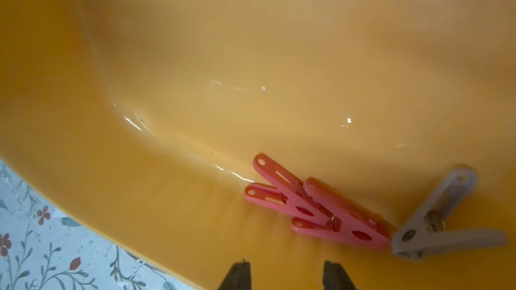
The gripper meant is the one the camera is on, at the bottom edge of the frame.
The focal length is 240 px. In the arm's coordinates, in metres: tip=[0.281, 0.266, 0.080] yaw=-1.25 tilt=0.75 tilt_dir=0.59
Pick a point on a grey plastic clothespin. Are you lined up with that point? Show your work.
Grey plastic clothespin: pixel (423, 237)
Spot straight below the gripper: (307, 255)
Gap right in the picture ≈ 0.059 m
Gap up in the picture ≈ 0.013 m
Picture right, in the arm's axes = (cos(yaw), sin(yaw)) = (cos(-1.25), sin(-1.25)) = (0.315, -0.949)
Picture up, in the arm's axes = (-sin(yaw), cos(yaw)) = (0.949, 0.315)
Move = gap right × picture right + gap up × picture up = 0.059 × (0.315, -0.949) + 0.013 × (0.949, 0.315) = (0.031, -0.052) m
New position = tip + move = (0.281, 0.266) + (0.031, -0.052) = (0.312, 0.214) m
Length of the move = √(0.031² + (-0.052)²) = 0.061 m
Lined up (within 0.02 m)? 0.061 ≥ 0.02, so no
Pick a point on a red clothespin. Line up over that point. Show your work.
Red clothespin: pixel (326, 215)
Spot straight below the gripper: (307, 255)
Gap right in the picture ≈ 0.012 m
Gap up in the picture ≈ 0.021 m
Picture right, in the arm's axes = (cos(yaw), sin(yaw)) = (cos(-1.25), sin(-1.25)) = (0.315, -0.949)
Picture up, in the arm's axes = (-sin(yaw), cos(yaw)) = (0.949, 0.315)
Move = gap right × picture right + gap up × picture up = 0.012 × (0.315, -0.949) + 0.021 × (0.949, 0.315) = (0.024, -0.005) m
New position = tip + move = (0.281, 0.266) + (0.024, -0.005) = (0.305, 0.261) m
Length of the move = √(0.024² + (-0.005)²) = 0.025 m
Lined up to begin with (within 0.02 m)? 0.025 ≥ 0.02, so no
